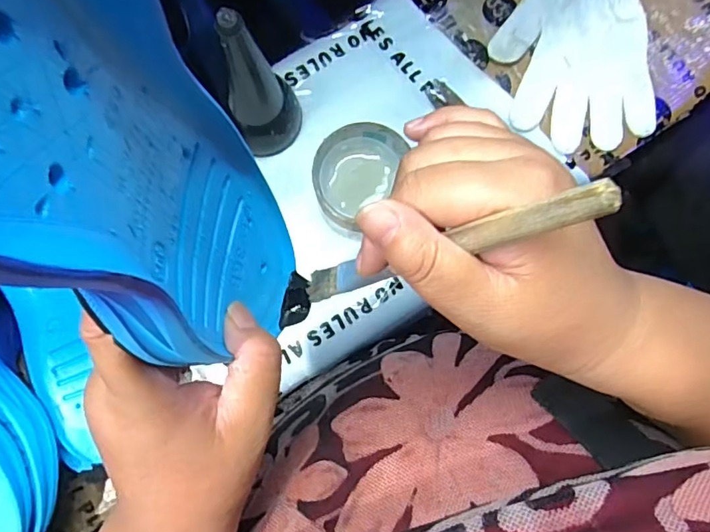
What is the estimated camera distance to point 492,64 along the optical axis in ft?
1.576

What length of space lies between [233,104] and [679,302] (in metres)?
0.336

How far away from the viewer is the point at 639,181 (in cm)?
68.3

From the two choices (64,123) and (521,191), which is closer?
(64,123)

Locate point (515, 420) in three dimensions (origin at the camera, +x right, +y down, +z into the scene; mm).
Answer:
(80, 77, 251)

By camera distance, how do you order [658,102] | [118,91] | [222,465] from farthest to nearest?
[658,102], [222,465], [118,91]

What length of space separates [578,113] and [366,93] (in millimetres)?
192

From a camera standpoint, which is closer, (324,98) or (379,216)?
(379,216)

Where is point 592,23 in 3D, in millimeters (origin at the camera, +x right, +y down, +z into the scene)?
(219, -221, 476)

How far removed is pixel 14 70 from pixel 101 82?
29mm

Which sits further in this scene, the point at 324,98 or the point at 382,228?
the point at 324,98

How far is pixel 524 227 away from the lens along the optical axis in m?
0.164

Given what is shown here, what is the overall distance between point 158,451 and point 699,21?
573 mm

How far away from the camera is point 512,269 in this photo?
0.183 metres

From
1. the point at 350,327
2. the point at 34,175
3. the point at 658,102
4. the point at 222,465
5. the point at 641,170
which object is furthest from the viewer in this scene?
the point at 641,170

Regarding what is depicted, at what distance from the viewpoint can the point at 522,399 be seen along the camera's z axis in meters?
0.261

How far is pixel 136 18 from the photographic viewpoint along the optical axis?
0.130 metres

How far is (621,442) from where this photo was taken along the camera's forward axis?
242mm

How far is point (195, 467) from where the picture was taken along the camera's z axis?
8.15 inches

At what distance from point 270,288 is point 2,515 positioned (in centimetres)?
27.6

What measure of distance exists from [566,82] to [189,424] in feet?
1.425

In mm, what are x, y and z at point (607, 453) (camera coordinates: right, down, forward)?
(118, 88, 235)

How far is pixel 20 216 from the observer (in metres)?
0.107
